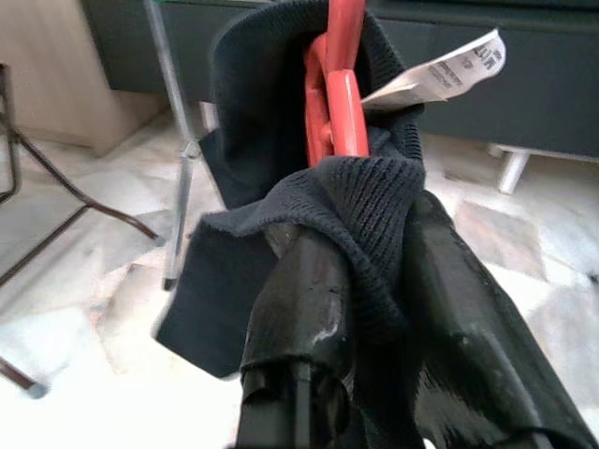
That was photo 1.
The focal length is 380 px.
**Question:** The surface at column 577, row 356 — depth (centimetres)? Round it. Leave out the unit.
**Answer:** 84

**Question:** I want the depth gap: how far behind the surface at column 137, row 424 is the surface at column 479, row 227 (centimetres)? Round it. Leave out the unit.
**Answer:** 42

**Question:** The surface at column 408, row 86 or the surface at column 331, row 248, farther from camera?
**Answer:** surface at column 408, row 86

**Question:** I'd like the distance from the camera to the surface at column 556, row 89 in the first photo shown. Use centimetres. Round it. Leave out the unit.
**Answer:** 95

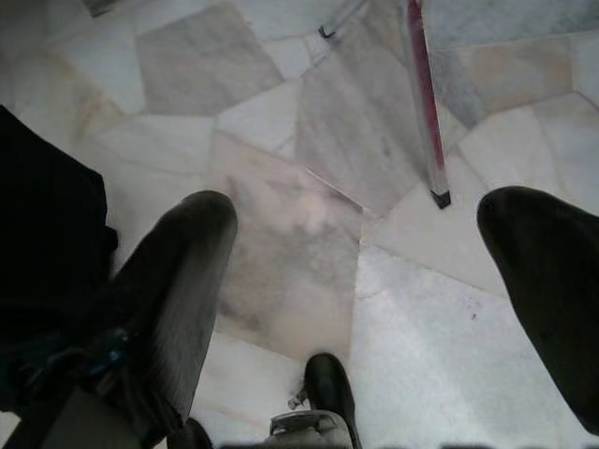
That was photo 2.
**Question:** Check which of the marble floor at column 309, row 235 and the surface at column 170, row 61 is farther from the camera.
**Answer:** surface at column 170, row 61

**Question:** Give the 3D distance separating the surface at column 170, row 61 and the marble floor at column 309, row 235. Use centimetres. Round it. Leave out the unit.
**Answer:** 47

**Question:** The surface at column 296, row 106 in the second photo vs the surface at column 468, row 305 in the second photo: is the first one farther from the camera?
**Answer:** Yes.

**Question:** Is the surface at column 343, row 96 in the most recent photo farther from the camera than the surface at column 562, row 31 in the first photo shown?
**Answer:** No.

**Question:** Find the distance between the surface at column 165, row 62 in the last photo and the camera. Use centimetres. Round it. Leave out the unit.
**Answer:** 79

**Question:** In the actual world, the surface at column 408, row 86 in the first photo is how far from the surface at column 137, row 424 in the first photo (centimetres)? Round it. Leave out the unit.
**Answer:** 83

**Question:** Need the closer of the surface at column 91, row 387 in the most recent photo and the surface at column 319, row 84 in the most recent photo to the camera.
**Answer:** surface at column 91, row 387 in the most recent photo

